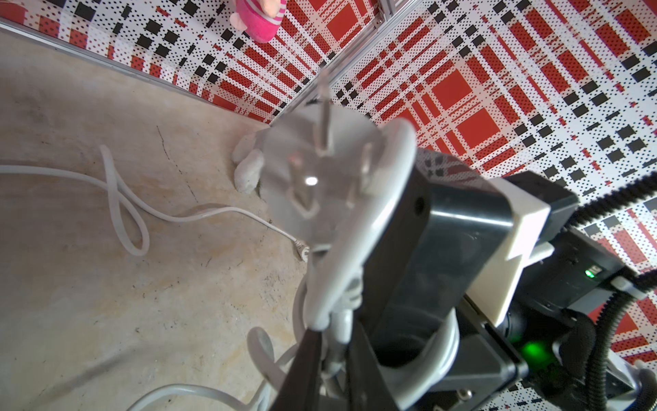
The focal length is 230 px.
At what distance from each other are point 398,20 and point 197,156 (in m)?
0.61

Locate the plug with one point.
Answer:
[320,178]

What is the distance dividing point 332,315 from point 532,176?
0.437 ft

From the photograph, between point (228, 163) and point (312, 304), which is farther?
point (228, 163)

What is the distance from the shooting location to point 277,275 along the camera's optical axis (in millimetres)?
455

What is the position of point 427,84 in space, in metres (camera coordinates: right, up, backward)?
(0.255, 0.297, -0.619)

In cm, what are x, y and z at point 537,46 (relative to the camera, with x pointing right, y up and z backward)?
(46.5, 33.3, -52.0)

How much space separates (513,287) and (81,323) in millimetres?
360

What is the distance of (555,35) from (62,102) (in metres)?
0.90

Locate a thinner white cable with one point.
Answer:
(120,199)

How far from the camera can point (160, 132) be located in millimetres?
400

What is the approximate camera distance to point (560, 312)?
7.29 inches

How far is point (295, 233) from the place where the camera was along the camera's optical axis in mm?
69

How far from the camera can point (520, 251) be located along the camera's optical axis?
4.62 inches

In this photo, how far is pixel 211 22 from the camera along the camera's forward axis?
45.5 cm

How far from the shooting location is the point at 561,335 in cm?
19.5

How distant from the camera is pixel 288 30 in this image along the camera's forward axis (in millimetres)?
544

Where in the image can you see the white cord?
(339,322)

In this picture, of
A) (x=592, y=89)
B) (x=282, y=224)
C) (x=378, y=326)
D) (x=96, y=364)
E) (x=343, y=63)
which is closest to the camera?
(x=282, y=224)

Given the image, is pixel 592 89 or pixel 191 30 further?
pixel 592 89
